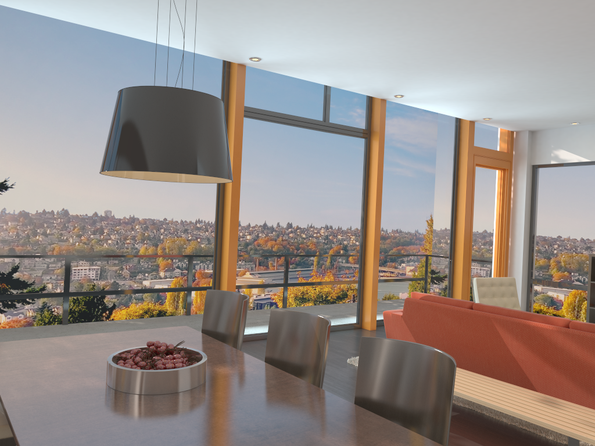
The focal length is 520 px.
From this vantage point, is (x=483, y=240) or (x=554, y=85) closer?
(x=554, y=85)

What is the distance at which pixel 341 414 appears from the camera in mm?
1954

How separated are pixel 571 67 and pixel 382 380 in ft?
15.1

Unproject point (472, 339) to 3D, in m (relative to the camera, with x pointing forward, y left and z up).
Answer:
(4.04, -1.37, -0.95)

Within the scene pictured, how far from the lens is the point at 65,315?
4.90 m

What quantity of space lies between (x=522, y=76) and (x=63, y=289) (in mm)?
5280

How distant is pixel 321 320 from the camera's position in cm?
257

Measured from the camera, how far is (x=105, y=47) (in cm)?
505

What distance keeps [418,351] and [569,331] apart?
190cm

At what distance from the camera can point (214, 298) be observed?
3.33 meters

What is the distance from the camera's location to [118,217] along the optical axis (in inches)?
203

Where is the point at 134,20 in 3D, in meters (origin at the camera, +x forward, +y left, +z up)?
(4.56, 1.44, 1.76)

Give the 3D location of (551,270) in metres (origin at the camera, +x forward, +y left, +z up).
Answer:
(8.52, -4.19, -0.87)

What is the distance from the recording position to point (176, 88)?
205 centimetres

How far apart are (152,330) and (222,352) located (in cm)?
68

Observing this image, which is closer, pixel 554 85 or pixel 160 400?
pixel 160 400

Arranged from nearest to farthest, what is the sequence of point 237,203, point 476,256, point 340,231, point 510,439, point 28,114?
point 510,439 < point 28,114 < point 237,203 < point 340,231 < point 476,256

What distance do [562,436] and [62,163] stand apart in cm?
471

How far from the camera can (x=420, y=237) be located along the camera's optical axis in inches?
308

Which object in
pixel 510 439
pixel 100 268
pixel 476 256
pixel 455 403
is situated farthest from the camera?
pixel 476 256

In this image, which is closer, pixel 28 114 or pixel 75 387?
pixel 75 387

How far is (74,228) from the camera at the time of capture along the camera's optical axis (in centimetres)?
493

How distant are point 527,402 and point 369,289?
379 centimetres
